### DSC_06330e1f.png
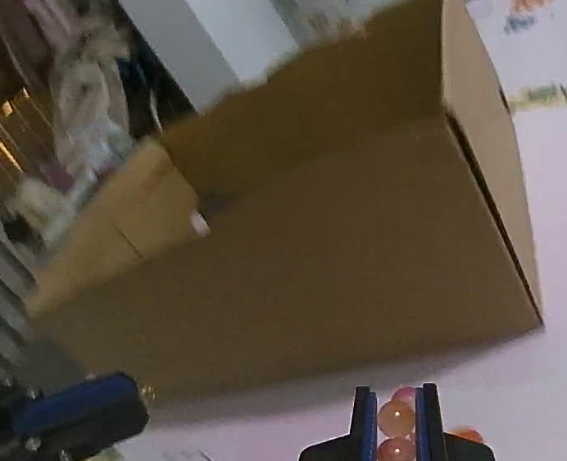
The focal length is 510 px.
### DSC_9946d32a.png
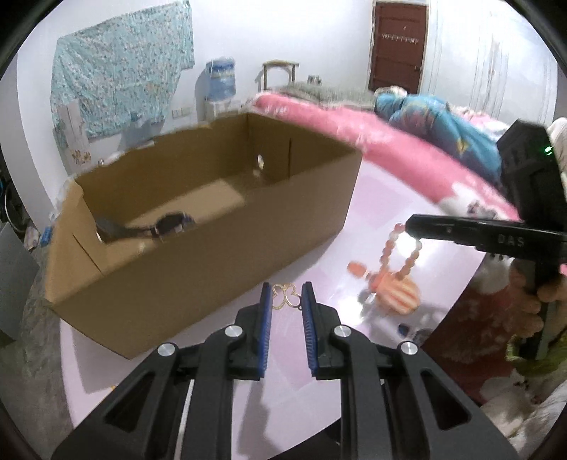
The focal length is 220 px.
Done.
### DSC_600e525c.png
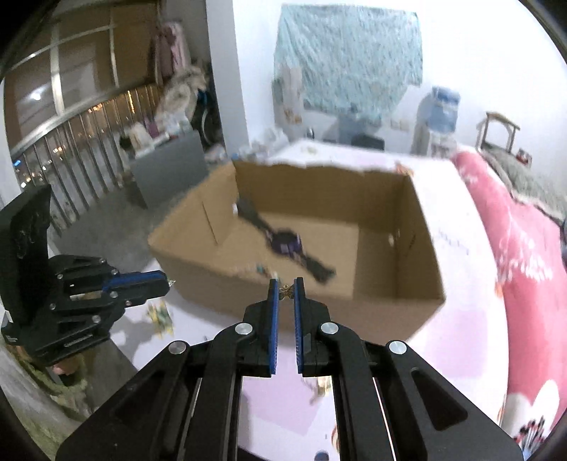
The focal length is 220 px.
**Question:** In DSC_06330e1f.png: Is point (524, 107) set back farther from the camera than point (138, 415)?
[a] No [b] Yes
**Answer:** b

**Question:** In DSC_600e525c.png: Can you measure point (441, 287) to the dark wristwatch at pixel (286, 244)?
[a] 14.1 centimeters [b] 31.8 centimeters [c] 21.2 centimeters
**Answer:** c

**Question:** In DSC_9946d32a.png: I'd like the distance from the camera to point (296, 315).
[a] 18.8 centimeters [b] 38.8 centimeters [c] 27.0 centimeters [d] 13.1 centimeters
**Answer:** a

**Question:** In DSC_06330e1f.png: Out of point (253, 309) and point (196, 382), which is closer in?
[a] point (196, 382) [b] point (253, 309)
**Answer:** b

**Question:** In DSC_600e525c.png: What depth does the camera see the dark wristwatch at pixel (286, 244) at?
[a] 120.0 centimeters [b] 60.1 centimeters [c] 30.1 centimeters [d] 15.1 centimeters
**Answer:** c

